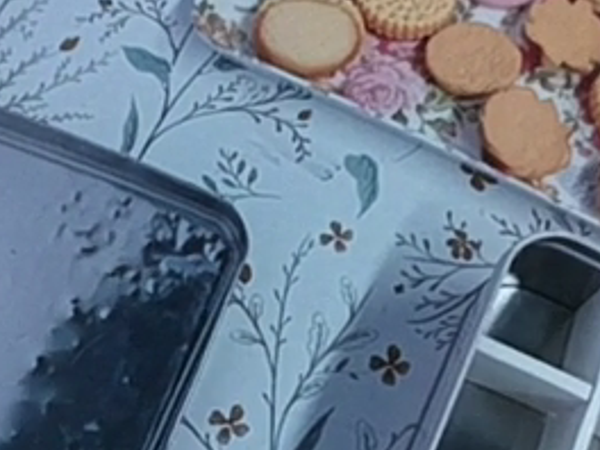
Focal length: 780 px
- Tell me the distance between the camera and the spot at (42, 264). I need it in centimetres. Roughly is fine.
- 29 cm
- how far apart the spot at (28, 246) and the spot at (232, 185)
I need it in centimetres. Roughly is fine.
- 8 cm
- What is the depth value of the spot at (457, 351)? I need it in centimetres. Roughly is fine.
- 25 cm
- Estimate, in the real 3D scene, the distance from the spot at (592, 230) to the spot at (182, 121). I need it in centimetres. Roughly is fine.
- 18 cm
